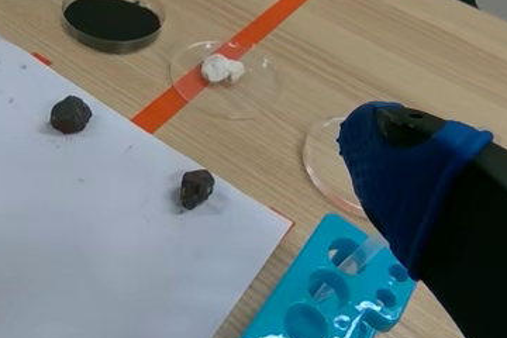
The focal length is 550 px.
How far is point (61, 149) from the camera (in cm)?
37.4
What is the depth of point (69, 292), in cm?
30.4
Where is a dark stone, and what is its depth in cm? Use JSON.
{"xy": [71, 116], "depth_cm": 37.6}
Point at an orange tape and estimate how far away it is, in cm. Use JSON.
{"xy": [171, 102], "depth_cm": 42.2}
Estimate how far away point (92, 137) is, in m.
0.385
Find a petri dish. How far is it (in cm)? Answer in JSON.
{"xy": [242, 99], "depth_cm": 43.6}
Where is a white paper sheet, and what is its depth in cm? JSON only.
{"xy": [30, 286], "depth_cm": 30.3}
